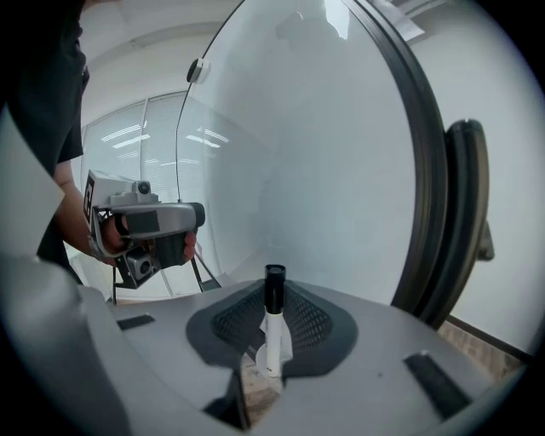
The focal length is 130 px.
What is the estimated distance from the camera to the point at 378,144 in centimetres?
6.2

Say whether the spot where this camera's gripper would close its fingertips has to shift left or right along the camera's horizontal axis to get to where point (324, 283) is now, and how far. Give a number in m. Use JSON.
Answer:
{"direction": "right", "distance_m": 0.057}

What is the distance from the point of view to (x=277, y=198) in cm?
13.9

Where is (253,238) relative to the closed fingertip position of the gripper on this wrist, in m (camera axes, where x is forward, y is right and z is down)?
(0.087, -0.024, -0.022)

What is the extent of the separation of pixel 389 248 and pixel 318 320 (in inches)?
2.62

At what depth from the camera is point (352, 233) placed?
0.289 ft

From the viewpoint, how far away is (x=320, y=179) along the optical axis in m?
0.099

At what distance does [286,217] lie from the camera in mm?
135

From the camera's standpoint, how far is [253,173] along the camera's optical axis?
0.526 feet

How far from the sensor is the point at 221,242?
0.302 meters

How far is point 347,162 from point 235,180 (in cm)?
16.4

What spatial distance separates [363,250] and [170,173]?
1333mm

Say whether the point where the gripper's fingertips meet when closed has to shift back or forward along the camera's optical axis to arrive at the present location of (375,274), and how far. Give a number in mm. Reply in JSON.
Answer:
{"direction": "back", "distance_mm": 28}

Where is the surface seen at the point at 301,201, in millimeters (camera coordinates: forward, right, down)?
(117, 26, -16)

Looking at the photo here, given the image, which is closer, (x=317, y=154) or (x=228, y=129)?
(x=317, y=154)

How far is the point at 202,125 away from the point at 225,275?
0.423 m

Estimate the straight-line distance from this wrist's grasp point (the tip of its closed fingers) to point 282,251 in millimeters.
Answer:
50

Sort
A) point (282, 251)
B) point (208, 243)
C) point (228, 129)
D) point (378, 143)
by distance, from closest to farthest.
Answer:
point (378, 143) → point (282, 251) → point (228, 129) → point (208, 243)

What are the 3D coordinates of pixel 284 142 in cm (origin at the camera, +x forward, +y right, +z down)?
(11.5, 1.1, -7.4)

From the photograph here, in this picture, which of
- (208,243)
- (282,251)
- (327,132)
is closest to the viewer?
(327,132)

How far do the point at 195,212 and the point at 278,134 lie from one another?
0.361 ft

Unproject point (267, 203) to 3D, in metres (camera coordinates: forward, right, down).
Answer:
(0.152, -0.007, -0.018)

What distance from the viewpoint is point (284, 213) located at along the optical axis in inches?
5.34

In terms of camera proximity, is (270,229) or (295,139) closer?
(295,139)

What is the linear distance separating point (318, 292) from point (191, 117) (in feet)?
2.100

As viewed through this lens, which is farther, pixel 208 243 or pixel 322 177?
pixel 208 243

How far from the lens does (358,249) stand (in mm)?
87
